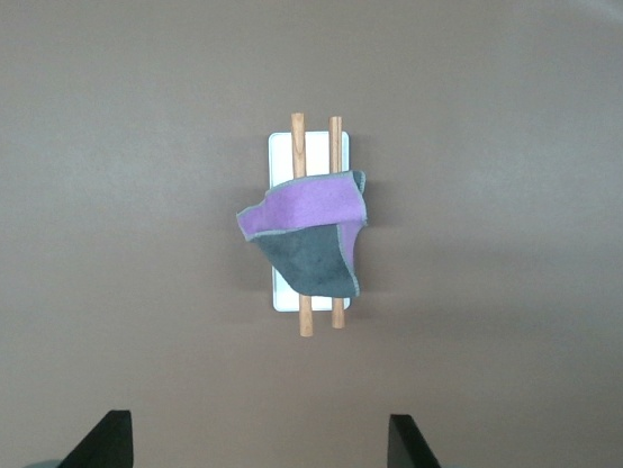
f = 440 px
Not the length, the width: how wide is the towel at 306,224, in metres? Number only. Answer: 0.136
